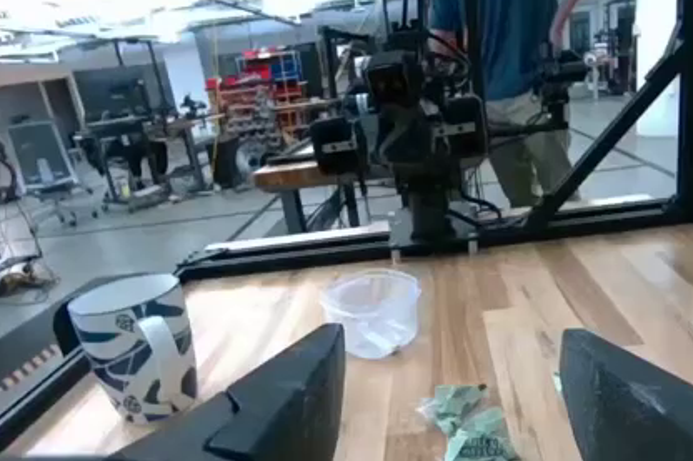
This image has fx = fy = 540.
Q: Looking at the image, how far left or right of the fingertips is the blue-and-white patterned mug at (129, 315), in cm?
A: left by 22.4 cm
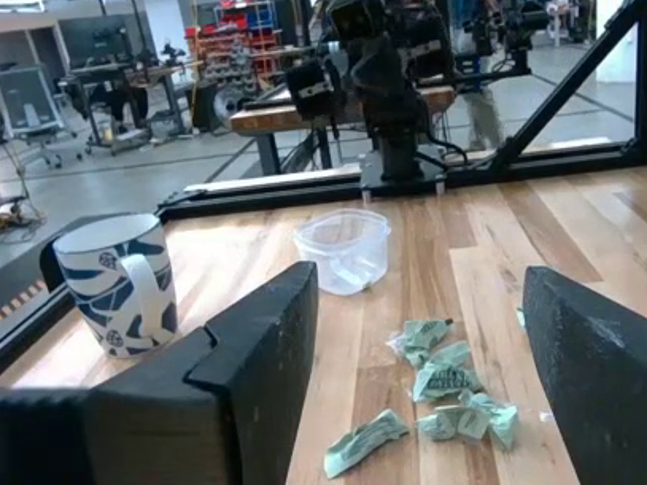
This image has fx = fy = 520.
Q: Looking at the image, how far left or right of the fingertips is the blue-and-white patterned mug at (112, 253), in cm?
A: left by 22.4 cm
